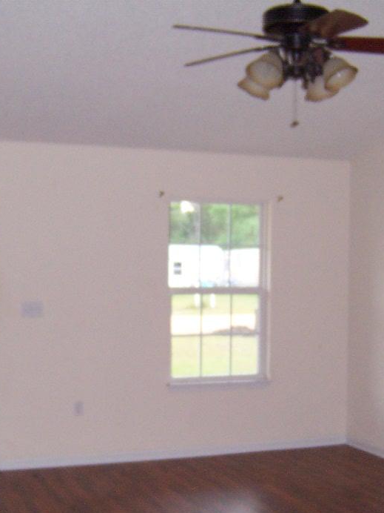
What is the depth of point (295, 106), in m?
3.905
